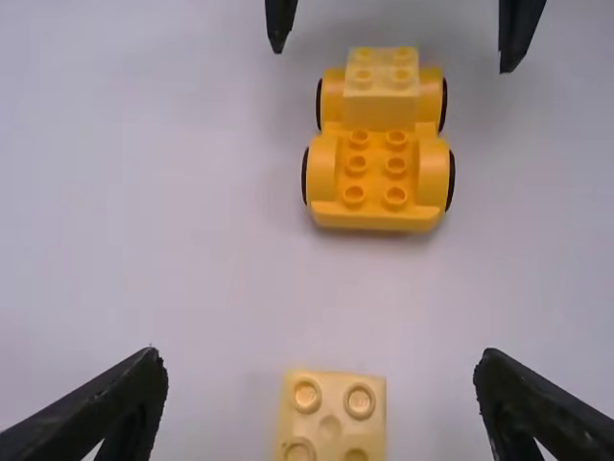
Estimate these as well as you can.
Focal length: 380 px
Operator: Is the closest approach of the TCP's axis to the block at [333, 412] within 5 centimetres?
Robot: yes
